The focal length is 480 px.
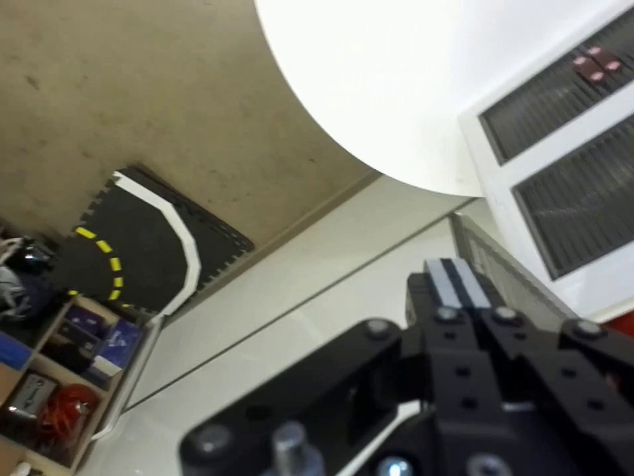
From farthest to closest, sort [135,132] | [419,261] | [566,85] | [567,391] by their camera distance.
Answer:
[135,132] > [419,261] > [566,85] > [567,391]

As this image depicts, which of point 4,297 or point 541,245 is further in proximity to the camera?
point 4,297

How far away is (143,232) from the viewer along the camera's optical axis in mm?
2208

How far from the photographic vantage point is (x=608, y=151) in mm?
607

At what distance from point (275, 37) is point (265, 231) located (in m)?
1.319

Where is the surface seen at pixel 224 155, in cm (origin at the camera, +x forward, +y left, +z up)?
(196.4, 36.4, 32.8)

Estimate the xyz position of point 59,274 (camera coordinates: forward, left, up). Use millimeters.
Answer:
(2390, 1209, -174)

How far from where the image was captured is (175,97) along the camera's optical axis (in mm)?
1827

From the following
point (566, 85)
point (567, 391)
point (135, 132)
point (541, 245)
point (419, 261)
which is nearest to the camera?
point (567, 391)

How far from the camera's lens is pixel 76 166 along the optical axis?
207.1 centimetres

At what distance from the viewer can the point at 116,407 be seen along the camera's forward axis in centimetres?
223.5

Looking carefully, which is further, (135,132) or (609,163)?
(135,132)

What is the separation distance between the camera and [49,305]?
233.9 cm

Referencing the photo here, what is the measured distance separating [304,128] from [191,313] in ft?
3.698

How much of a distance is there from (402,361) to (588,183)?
23.07 inches

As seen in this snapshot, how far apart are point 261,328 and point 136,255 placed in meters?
0.828

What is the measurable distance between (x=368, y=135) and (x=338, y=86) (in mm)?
121

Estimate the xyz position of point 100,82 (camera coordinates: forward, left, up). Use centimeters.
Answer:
(181.9, 77.9, 56.4)

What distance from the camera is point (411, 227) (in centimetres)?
155.7

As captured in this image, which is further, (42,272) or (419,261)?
(42,272)

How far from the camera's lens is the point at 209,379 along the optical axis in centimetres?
186.0

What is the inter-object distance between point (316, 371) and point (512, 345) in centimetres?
4.8

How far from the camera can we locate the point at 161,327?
2587mm
